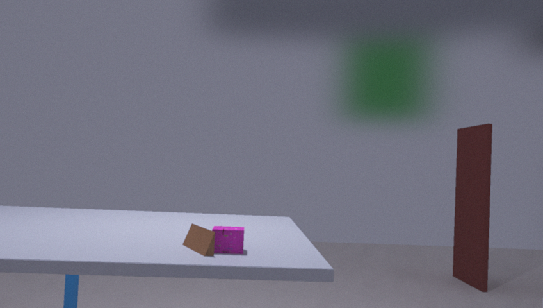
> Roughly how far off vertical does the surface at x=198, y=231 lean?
23°
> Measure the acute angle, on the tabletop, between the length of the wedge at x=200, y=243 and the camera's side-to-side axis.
59°
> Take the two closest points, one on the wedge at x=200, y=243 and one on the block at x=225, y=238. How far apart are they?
0.7 cm
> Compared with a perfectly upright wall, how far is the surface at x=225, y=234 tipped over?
0°
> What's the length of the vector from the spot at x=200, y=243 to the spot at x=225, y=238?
6.5 cm
